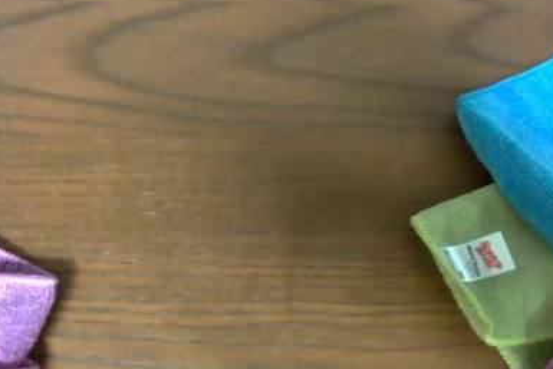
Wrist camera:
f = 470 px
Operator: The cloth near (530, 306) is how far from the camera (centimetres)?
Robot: 24.1 centimetres.
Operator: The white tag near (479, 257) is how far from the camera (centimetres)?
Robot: 24.5 centimetres.
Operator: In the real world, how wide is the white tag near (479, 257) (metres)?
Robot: 0.020 metres.
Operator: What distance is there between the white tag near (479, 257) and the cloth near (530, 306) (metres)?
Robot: 0.036 metres.
